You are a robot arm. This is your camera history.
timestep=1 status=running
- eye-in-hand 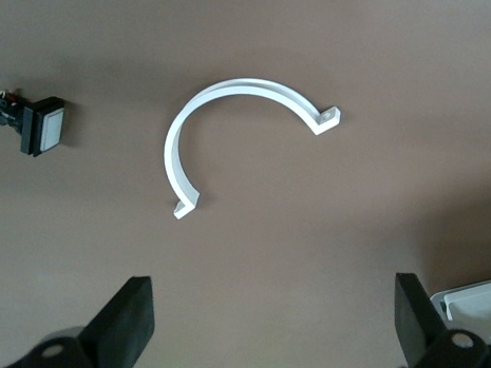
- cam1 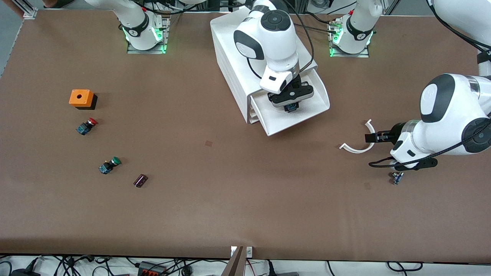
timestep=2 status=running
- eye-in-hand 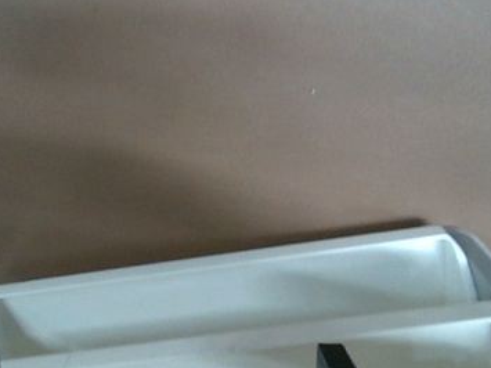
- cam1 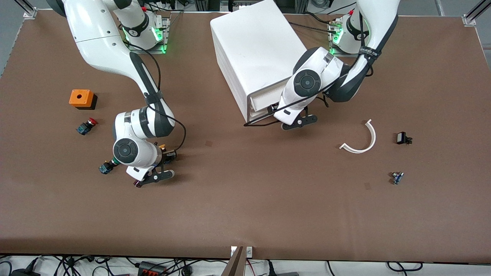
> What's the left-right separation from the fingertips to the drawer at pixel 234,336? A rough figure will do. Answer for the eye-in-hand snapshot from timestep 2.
Roughly 3 cm to the right.
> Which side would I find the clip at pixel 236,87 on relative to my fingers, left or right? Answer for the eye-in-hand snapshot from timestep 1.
Left for the clip at pixel 236,87.
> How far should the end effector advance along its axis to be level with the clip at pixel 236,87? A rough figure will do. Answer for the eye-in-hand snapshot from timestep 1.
Roughly 21 cm ahead of the tips.
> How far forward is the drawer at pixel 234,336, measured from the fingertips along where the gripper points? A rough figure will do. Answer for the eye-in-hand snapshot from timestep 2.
Around 6 cm to go.
